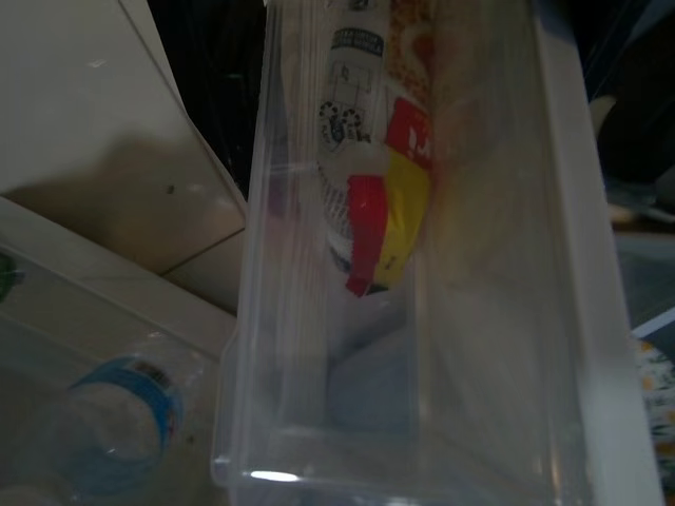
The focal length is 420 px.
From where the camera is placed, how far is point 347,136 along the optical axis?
0.071 m

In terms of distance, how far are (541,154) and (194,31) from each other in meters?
0.056

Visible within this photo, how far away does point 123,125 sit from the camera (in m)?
0.367

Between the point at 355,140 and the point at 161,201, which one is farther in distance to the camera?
the point at 161,201

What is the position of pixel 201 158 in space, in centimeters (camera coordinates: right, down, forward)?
(-12.4, -9.3, 37.9)

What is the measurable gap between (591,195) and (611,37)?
0.087ft

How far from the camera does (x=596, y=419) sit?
5.2cm

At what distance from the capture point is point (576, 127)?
0.203 ft

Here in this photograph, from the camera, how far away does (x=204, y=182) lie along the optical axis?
0.381 m

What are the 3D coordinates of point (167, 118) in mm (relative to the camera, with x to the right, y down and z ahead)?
(-154, -127, 371)

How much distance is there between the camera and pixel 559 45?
0.211 feet

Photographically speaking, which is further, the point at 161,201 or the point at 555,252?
the point at 161,201

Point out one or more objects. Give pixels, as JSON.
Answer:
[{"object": "red-and-yellow labelled packet", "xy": [385, 201]}, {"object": "clear plastic bin", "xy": [317, 317]}]

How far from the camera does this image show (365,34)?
0.246ft

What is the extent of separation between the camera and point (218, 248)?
0.389m

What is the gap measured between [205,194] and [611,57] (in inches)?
14.06

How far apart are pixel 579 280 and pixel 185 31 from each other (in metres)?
0.067
